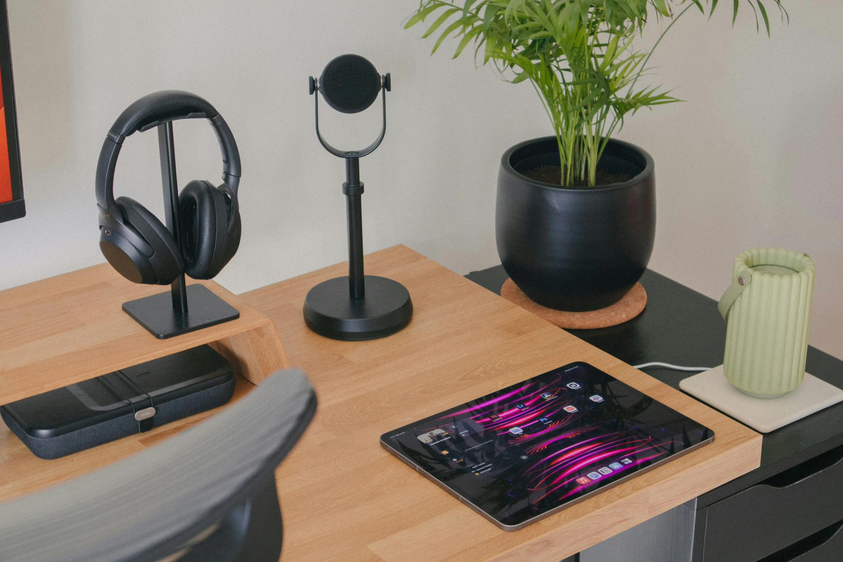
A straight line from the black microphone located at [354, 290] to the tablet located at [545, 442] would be 0.38 m long.
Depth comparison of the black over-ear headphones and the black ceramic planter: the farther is the black ceramic planter.
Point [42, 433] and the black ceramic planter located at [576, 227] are 0.68 m apart.
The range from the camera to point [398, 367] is 1.53 m.
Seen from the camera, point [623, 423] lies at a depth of 1.40 m.
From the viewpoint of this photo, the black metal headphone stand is 1.43 m away.
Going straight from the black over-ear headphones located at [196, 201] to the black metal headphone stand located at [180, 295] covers 0.11 m.
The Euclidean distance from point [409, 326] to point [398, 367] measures 0.11 m.
